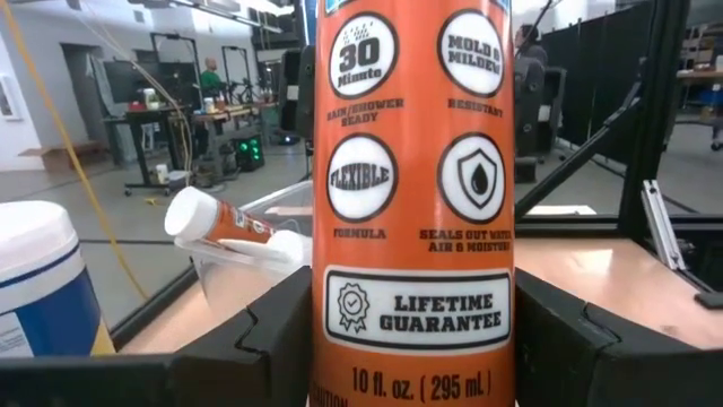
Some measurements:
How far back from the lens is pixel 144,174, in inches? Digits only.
163
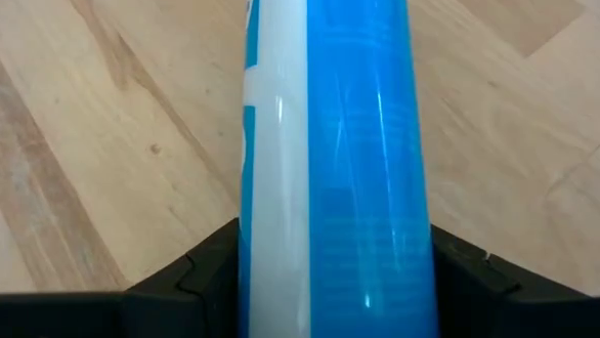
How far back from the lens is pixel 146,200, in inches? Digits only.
4
